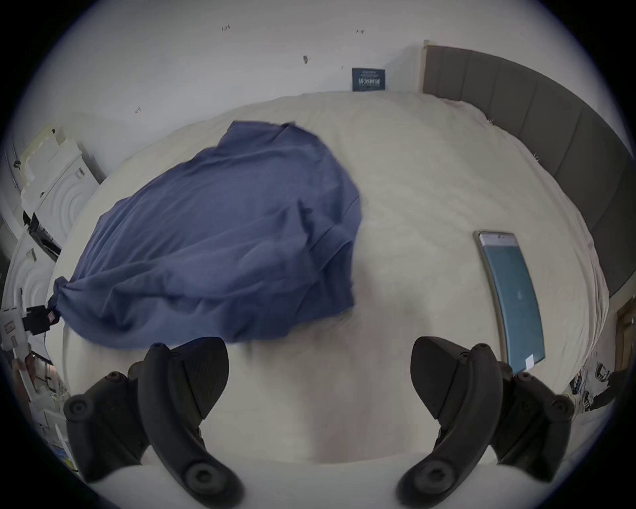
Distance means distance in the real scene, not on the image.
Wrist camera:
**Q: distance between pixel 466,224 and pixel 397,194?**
About 9.4 cm.

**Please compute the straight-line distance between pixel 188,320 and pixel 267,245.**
About 10.4 cm.

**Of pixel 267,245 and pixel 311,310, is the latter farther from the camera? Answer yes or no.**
No.

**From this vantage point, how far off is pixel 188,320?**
About 13.9 cm.

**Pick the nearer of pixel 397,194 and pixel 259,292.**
Pixel 259,292.

